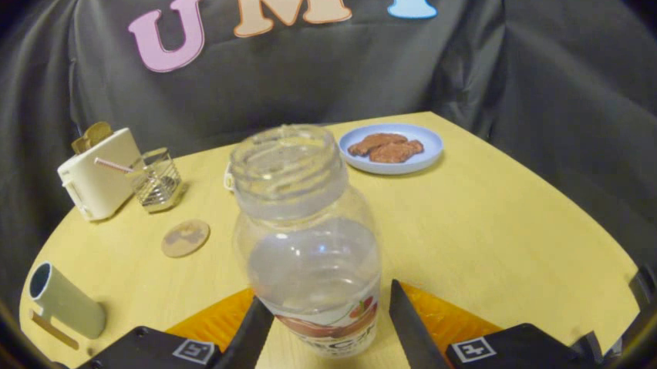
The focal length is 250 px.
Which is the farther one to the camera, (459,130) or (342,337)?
(459,130)

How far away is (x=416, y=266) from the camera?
0.807 feet

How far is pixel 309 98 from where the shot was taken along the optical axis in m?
0.750

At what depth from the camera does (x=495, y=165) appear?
0.370m

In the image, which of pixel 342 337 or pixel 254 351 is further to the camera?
pixel 342 337

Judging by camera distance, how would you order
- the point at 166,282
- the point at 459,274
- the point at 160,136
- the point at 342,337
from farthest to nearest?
1. the point at 160,136
2. the point at 166,282
3. the point at 459,274
4. the point at 342,337

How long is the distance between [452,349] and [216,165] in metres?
0.547

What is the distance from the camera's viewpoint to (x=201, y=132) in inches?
31.11

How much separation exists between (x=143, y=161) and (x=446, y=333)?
0.525m

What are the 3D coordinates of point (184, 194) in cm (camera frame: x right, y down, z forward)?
(-27.8, 2.0, 43.3)

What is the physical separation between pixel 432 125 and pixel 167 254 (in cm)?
58.2

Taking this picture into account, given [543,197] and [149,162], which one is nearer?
[543,197]

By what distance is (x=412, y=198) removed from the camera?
13.22 inches

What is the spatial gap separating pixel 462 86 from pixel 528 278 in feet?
2.401

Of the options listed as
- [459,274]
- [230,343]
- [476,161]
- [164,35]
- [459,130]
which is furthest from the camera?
[164,35]

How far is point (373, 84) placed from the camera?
0.724 m

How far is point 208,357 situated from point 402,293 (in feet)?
0.350

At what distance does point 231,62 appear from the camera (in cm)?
66.4

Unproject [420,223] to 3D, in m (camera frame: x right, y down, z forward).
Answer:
(0.114, 0.055, 0.297)

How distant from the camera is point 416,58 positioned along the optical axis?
26.11 inches

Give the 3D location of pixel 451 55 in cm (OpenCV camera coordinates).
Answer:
(39.0, -48.2, 64.7)

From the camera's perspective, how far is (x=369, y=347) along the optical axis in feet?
0.573

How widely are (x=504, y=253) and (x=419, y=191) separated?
157 mm
